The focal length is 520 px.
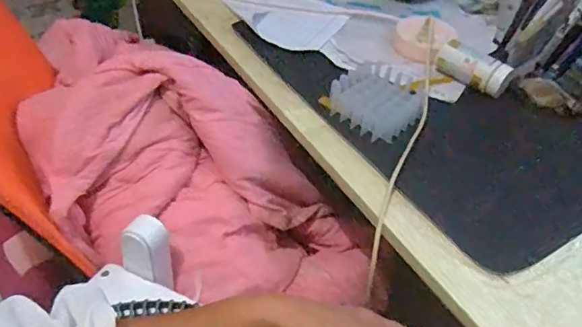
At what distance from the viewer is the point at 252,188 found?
0.680 m

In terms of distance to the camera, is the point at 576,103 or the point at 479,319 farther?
the point at 576,103

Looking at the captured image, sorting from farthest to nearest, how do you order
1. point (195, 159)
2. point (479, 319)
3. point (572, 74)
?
point (572, 74), point (195, 159), point (479, 319)

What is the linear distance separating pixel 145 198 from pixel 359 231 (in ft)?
1.096

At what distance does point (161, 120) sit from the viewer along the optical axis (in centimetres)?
65.4

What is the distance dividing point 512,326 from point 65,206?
483mm

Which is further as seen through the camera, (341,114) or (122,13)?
(122,13)

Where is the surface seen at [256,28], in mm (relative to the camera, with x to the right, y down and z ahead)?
(-57, -226, 864)

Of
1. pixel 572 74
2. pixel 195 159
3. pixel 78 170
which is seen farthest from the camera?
pixel 572 74

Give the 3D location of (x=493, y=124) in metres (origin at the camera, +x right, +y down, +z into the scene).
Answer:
(0.299, -0.057, 0.764)

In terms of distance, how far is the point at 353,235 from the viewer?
2.604 ft

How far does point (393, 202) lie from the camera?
0.596 meters

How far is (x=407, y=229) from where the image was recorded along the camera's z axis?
22.52 inches

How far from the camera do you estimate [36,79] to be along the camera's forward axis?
2.700ft

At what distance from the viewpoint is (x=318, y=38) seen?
0.854m

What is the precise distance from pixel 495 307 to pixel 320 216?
326mm

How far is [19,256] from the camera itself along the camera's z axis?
0.721 metres

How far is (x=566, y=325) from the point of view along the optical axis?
1.628 feet

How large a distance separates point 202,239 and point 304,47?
1.234 feet

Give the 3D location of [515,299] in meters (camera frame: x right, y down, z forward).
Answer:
(0.222, 0.135, 0.510)

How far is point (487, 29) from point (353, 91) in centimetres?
34.7

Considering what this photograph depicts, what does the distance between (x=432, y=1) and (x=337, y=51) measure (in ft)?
0.979

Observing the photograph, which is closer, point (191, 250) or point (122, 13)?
point (191, 250)
